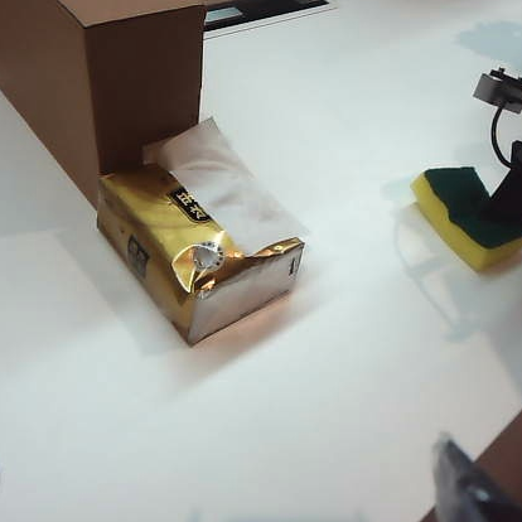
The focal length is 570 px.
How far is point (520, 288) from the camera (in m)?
0.504
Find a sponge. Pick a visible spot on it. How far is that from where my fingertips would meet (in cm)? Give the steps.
Where the fingertips would meet: pixel (213, 461), depth ≈ 9.5 cm
Sponge: pixel (453, 198), depth ≈ 53.5 cm
Ahead = object depth - fingertip depth = 53.5 - 9.5 = 44.0 cm
Right of the fingertips ≈ 18.1 cm
Down from the fingertips ≈ -7.0 cm
Total distance = √(ahead² + right² + down²) = √(44.0² + 18.1² + (-7.0)²) = 48.1 cm
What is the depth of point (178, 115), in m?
0.452
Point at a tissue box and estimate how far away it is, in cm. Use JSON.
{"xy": [187, 261], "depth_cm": 38.6}
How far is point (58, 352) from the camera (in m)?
0.385
